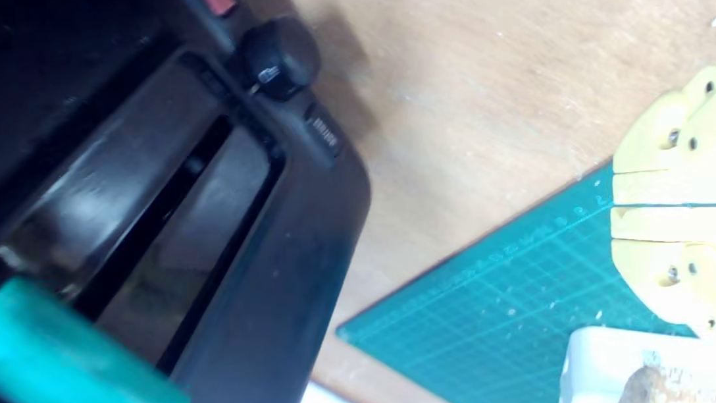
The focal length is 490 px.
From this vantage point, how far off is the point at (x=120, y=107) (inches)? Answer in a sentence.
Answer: The camera is separated from the point at (x=120, y=107) by 7.1 inches.
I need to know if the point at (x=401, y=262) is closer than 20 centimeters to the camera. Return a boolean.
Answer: False
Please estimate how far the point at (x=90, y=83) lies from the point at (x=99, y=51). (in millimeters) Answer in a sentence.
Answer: The vector from the point at (x=90, y=83) to the point at (x=99, y=51) has a length of 15 millimeters.
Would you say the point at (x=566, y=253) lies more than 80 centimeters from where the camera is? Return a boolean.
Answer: False
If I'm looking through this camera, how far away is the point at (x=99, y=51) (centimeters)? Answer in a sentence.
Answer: Looking through the camera, the point at (x=99, y=51) is about 18.1 centimeters away.
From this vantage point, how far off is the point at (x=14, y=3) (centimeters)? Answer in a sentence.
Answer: From the lens, the point at (x=14, y=3) is about 16.4 centimeters away.
